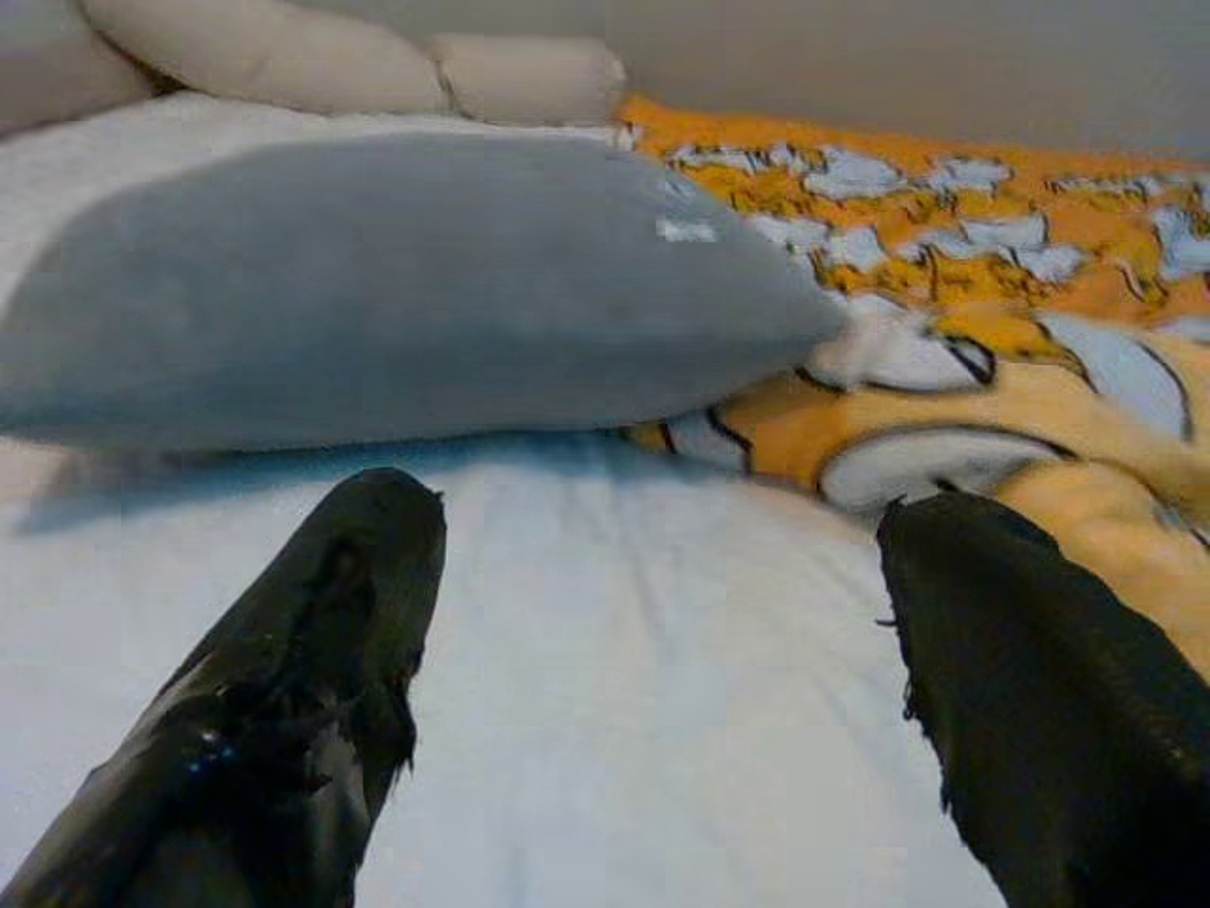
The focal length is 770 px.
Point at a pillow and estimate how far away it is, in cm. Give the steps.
Pixel: (577, 93)
Opposite edges: (446, 77), (625, 83)
Size in pixels = √((625 - 446)² + (83 - 77)²) = 179 px
Real size ≈ 26.1 cm
Depth = focal length · real size / size in pixels = 770 · 26.1 / 179 = 112.3 cm
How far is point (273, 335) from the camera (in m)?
0.349
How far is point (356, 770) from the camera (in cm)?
6.9
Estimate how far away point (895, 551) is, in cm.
10.0
